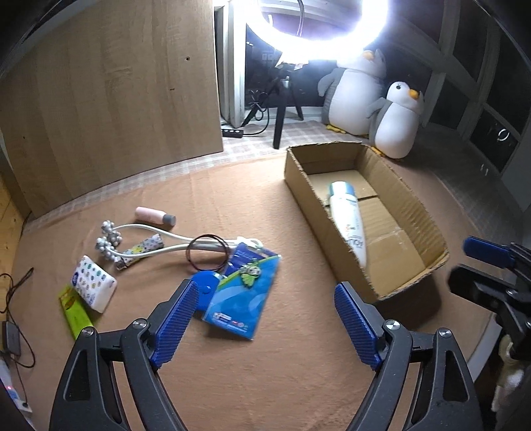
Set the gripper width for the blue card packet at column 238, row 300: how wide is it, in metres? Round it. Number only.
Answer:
0.06
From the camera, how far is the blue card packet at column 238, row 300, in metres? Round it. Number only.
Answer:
0.22
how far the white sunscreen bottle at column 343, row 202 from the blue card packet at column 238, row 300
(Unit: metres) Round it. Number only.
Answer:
0.20
